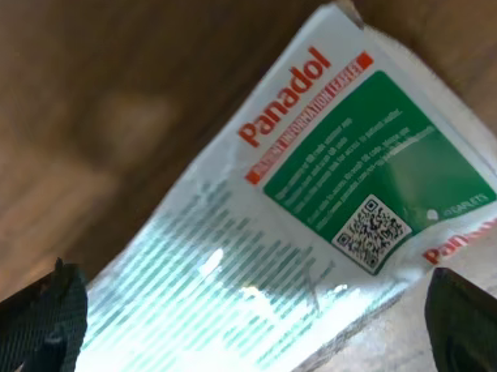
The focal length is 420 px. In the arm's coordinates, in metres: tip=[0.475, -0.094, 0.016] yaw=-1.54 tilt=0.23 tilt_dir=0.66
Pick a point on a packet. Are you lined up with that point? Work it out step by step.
Packet: at (345, 186)
Going straight down, the gripper lands at: (266, 255)
Offset right in the image ≈ 0.020 m
Offset up in the image ≈ 0.021 m
Image right, in the arm's axes = (cos(yaw), sin(yaw)) = (cos(-1.54), sin(-1.54)) = (0.031, -1.000)
Image up, in the arm's axes = (-sin(yaw), cos(yaw)) = (1.000, 0.031)
Move = offset right × image right + offset up × image up = 0.020 × (0.031, -1.000) + 0.021 × (1.000, 0.031) = (0.022, -0.019) m
Goal = tip + move = (0.475, -0.094) + (0.022, -0.019) = (0.497, -0.113) m
Length of the move = √(0.022² + (-0.019)²) = 0.029 m
Lined up (within 0.02 m)? 0.029 ≥ 0.02, so no
